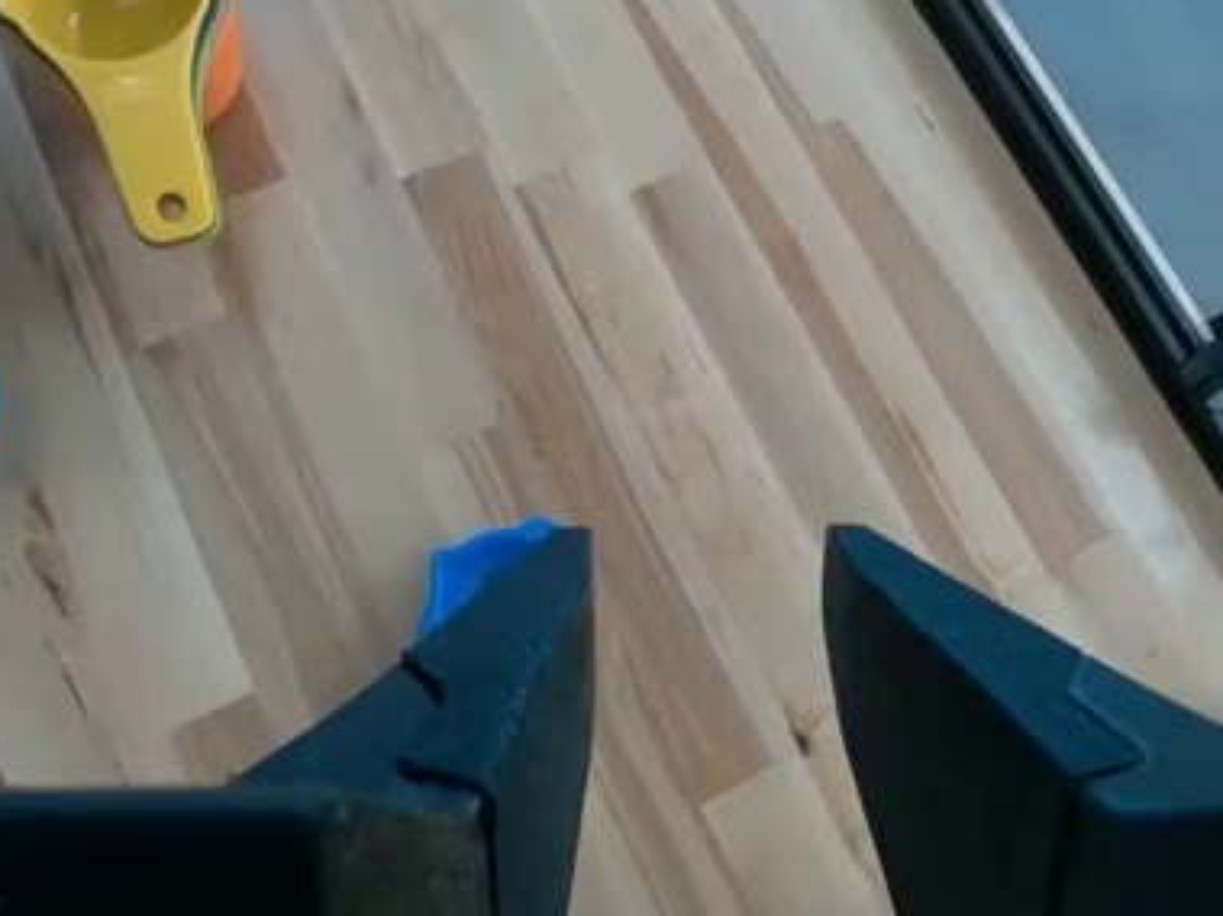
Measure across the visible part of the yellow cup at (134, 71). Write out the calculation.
Real size ~ 6.8 cm
Opposite edges: (81, 105), (232, 11)
Apparent size = sqrt((232 - 81)**2 + (105 - 11)**2) = 178 px
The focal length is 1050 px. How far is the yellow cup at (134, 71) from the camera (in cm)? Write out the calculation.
Depth = focal length * real size / apparent size = 1050 * 6.8 / 178 = 40.1 cm
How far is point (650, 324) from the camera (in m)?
0.458
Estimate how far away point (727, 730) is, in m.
0.412
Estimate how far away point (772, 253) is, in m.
0.476
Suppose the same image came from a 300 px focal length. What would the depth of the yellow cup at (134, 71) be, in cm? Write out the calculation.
Depth = focal length * real size / apparent size = 300 * 6.8 / 178 = 11.5 cm
